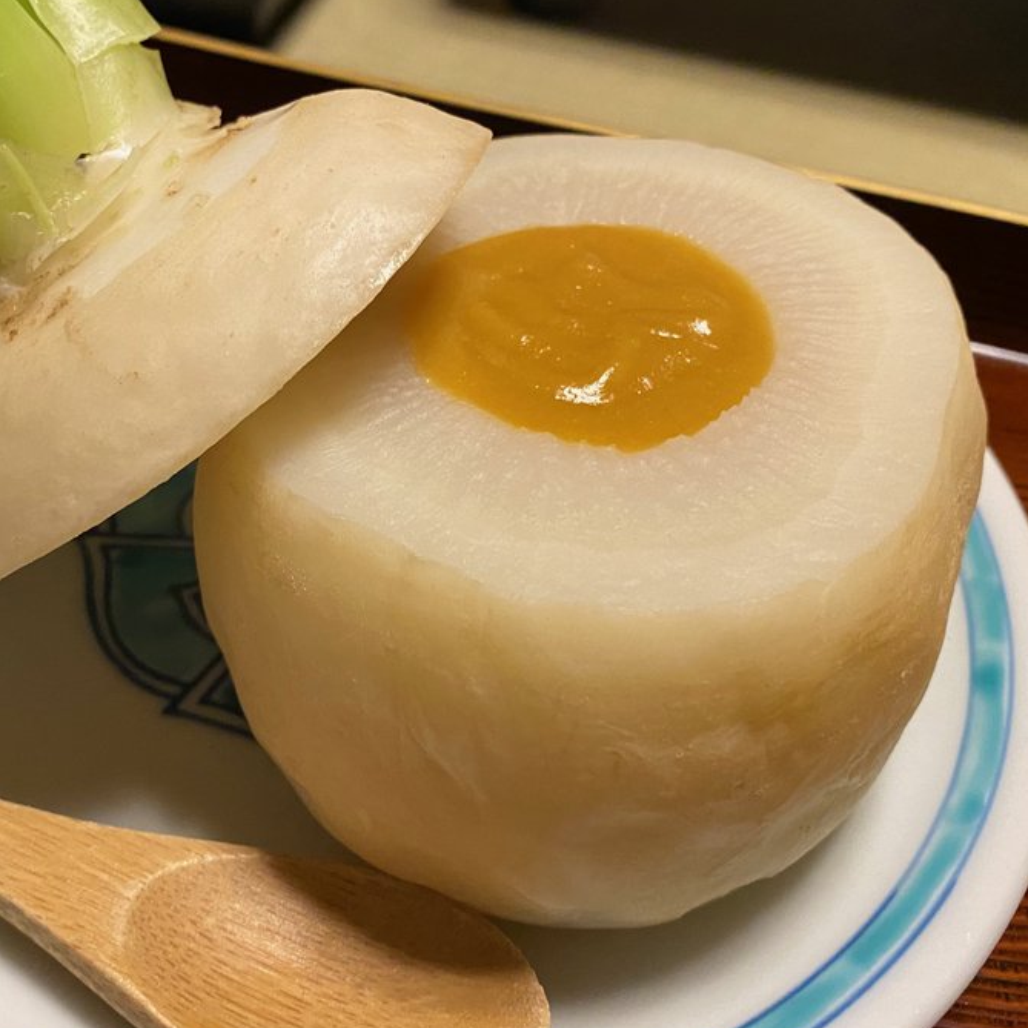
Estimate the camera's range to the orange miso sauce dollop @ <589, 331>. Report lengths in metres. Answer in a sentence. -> The estimated depth of the orange miso sauce dollop @ <589, 331> from the camera is 0.193 m.
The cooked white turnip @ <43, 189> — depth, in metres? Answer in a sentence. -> Seen from the camera, the cooked white turnip @ <43, 189> lies at a depth of 0.209 m.
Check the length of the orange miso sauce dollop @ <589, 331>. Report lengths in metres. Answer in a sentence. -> A ruler laid along the orange miso sauce dollop @ <589, 331> would read about 0.038 m.
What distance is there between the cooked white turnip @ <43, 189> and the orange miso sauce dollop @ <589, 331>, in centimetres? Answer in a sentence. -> Going straight from the cooked white turnip @ <43, 189> to the orange miso sauce dollop @ <589, 331> covers 6.3 cm.
